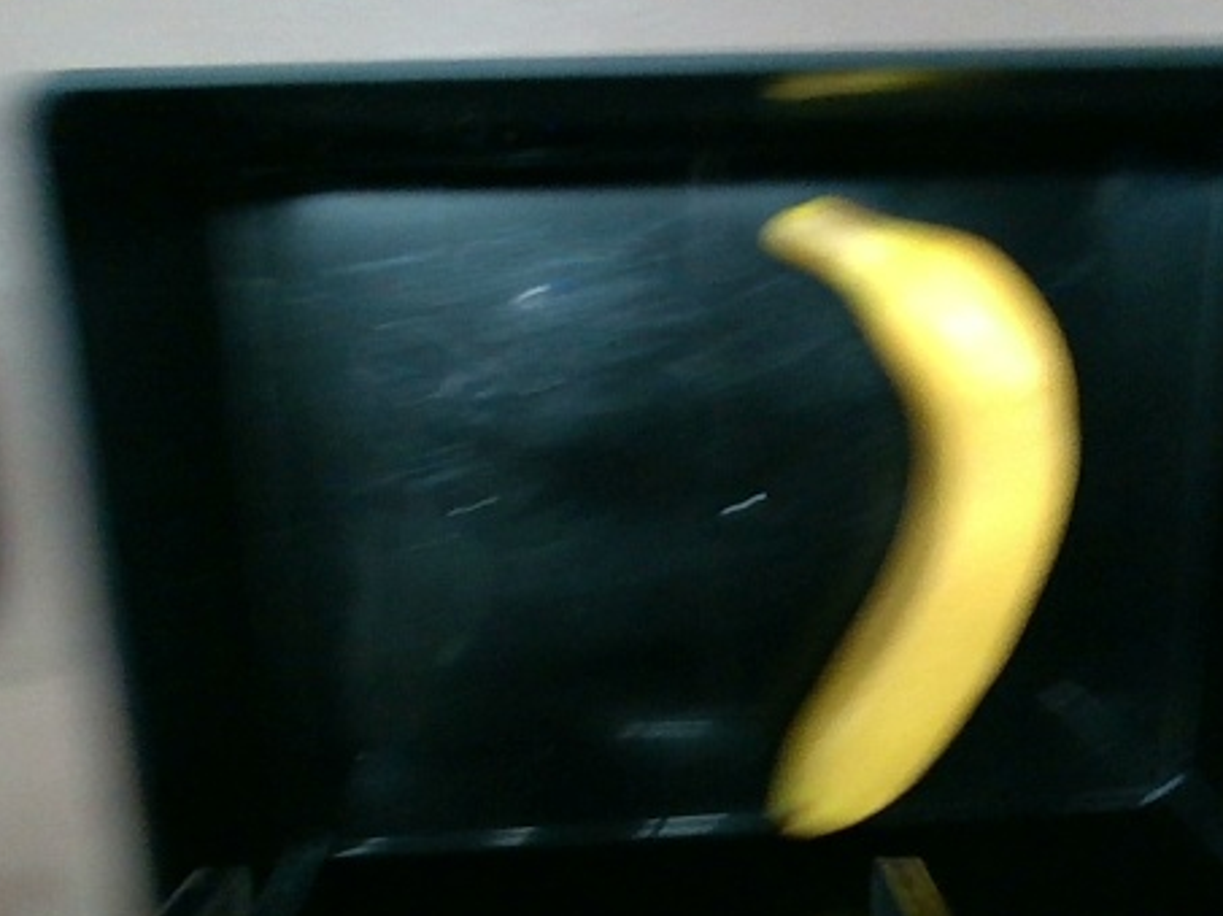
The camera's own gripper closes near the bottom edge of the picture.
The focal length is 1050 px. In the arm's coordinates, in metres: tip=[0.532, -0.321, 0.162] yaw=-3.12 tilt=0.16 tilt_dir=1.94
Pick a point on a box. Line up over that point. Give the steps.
Box: at (114, 506)
Going straight down, the gripper lands at: (571, 562)
Offset right in the picture ~ -0.100 m
Offset up in the picture ~ 0.043 m
Picture right, in the arm's axes = (cos(yaw), sin(yaw)) = (cos(-3.12), sin(-3.12)) = (-1.000, -0.022)
Picture up, in the arm's axes = (-sin(yaw), cos(yaw)) = (0.022, -1.000)
Move = offset right * picture right + offset up * picture up = -0.100 * (-1.000, -0.022) + 0.043 * (0.022, -1.000) = (0.101, -0.041) m
New position = tip + move = (0.532, -0.321) + (0.101, -0.041) = (0.633, -0.362) m
Length of the move = sqrt(0.101**2 + (-0.041)**2) = 0.109 m
Lined up already (within 0.02 m)? 0.109 >= 0.02, so no
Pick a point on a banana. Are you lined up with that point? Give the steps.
Banana: at (951, 506)
Going straight down, the gripper lands at: (571, 562)
Offset right in the picture ~ 0.109 m
Offset up in the picture ~ 0.023 m
Picture right, in the arm's axes = (cos(yaw), sin(yaw)) = (cos(-3.12), sin(-3.12)) = (-1.000, -0.022)
Picture up, in the arm's axes = (-sin(yaw), cos(yaw)) = (0.022, -1.000)
Move = offset right * picture right + offset up * picture up = 0.109 * (-1.000, -0.022) + 0.023 * (0.022, -1.000) = (-0.108, -0.025) m
New position = tip + move = (0.532, -0.321) + (-0.108, -0.025) = (0.424, -0.346) m
Length of the move = sqrt((-0.108)**2 + (-0.025)**2) = 0.111 m
Lined up (within 0.02 m)? 0.111 >= 0.02, so no
